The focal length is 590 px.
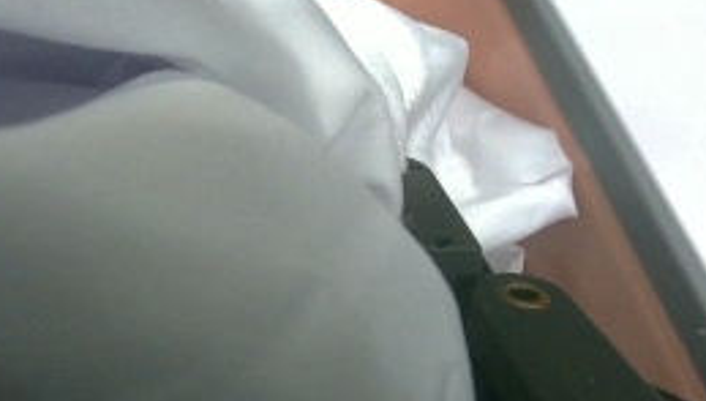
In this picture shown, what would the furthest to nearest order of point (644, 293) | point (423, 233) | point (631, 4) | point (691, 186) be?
point (631, 4)
point (691, 186)
point (644, 293)
point (423, 233)

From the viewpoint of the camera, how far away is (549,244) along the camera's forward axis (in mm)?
152

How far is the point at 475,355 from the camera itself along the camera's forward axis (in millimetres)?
73

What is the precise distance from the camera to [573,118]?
0.482 ft

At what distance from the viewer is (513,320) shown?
0.071 metres

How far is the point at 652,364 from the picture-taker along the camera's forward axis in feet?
0.442

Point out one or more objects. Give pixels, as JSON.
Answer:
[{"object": "white cloth", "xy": [113, 265]}]

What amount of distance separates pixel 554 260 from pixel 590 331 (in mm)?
84

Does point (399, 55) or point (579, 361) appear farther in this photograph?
point (399, 55)

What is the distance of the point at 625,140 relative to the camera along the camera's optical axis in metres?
0.139

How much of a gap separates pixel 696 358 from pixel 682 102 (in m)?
0.157

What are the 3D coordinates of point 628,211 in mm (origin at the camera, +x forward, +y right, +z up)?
(136, 58, -2)

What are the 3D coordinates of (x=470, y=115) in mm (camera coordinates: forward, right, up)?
(168, 31, 23)

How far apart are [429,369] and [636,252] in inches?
3.29

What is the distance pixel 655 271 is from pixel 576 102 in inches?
1.65

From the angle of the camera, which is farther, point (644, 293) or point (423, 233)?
point (644, 293)

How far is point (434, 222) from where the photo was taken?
0.311ft

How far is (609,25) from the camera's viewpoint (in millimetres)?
265
